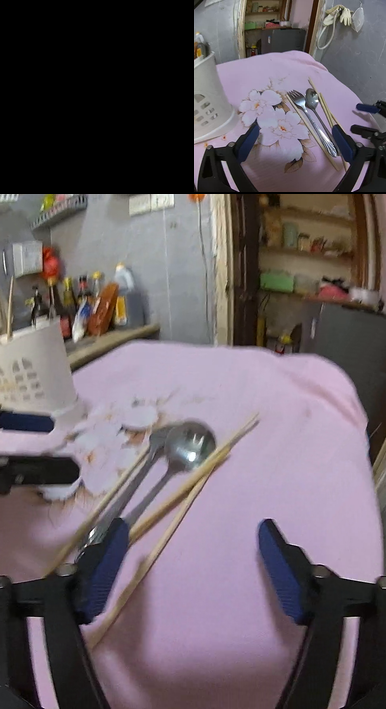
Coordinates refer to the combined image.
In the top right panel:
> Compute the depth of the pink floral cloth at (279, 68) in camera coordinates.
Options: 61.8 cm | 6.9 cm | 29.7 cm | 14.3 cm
29.7 cm
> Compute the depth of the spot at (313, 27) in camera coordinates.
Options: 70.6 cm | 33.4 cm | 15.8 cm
70.6 cm
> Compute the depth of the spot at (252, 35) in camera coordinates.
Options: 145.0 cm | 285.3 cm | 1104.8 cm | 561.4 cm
145.0 cm
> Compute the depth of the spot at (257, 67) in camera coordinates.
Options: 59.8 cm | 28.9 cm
28.9 cm
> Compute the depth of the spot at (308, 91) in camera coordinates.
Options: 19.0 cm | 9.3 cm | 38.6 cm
19.0 cm
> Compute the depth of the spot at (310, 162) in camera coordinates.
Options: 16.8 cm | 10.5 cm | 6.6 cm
10.5 cm
